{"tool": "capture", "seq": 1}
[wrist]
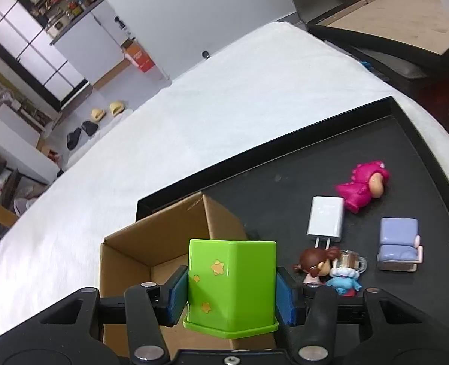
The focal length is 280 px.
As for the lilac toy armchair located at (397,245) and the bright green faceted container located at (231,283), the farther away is the lilac toy armchair.
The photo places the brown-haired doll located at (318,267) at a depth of twenty-six centimetres.
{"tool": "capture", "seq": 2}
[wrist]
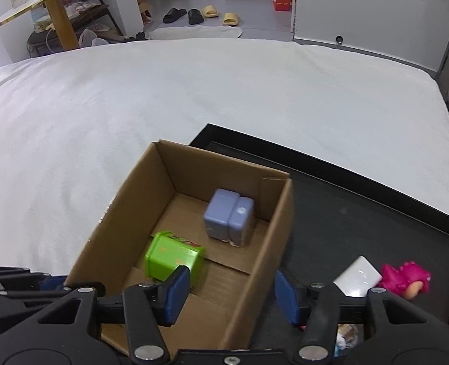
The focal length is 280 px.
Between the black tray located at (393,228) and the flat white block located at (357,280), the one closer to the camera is the flat white block.
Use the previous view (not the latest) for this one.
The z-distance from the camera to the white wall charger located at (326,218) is thirty centimetres.
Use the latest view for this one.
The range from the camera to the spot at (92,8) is one hundred thirty-six centimetres.
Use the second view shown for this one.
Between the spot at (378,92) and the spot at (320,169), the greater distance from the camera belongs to the spot at (378,92).
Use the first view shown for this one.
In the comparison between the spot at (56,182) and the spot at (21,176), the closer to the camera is the spot at (56,182).
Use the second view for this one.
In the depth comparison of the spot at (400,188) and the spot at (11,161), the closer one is the spot at (400,188).
